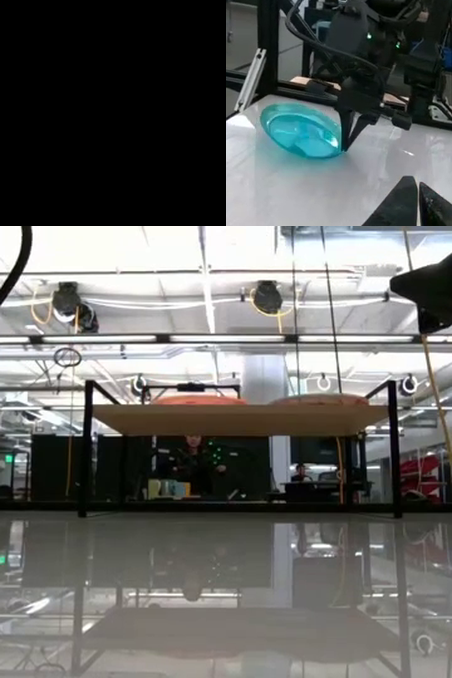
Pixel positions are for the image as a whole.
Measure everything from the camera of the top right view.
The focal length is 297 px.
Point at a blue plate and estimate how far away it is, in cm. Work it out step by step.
Location: (302, 132)
Endpoints: (261, 113), (340, 145)
Size in pixels = √((340 − 261)² + (145 − 113)²) = 85 px
Physical size ≈ 14.1 cm
Distance from the camera = focal length × physical size / size in pixels = 297 × 14.1 / 85 = 49.3 cm
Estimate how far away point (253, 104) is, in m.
0.613
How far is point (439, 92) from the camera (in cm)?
68.1
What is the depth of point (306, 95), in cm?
68.5
